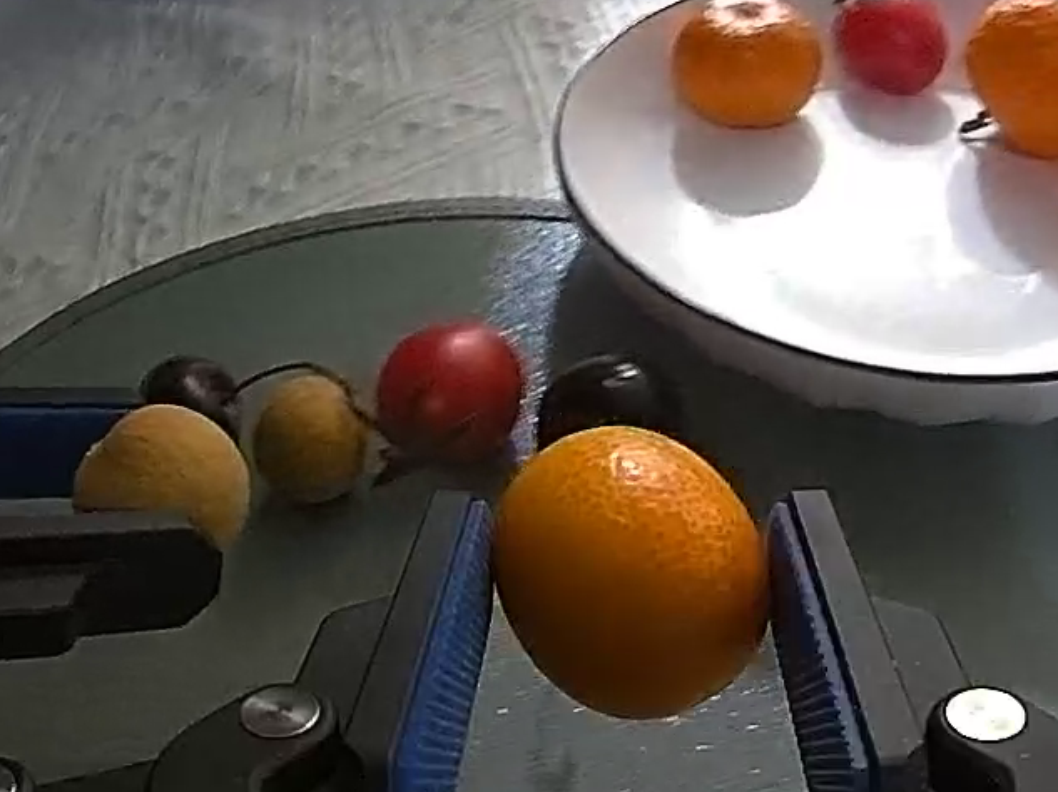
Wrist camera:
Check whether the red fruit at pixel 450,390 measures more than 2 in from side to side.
no
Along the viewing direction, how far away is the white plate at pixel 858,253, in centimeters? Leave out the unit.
23.8
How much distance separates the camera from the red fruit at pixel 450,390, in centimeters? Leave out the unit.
19.1
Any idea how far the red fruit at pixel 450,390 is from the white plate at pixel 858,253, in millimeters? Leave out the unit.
103
